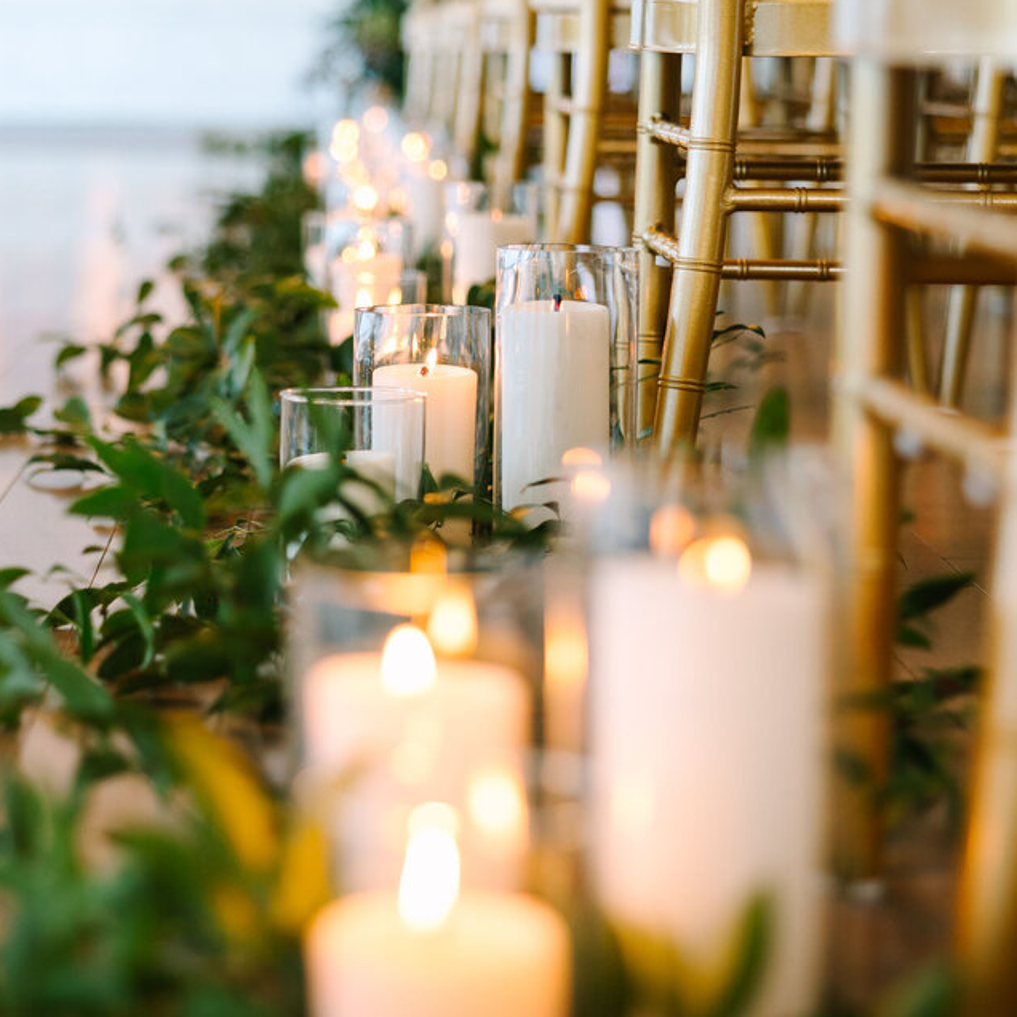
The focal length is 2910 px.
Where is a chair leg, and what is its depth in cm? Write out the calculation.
Location: (869, 451)
Endpoints: (857, 878), (875, 66)
Span in the image = sqrt((875 - 857)^2 + (878 - 66)^2) = 812 px
Real span ≈ 48.2 cm
Depth = focal length * real span / span in the image = 2910 * 48.2 / 812 = 172.7 cm
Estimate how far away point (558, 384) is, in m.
2.270
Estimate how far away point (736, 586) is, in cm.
155.2
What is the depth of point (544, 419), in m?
2.276
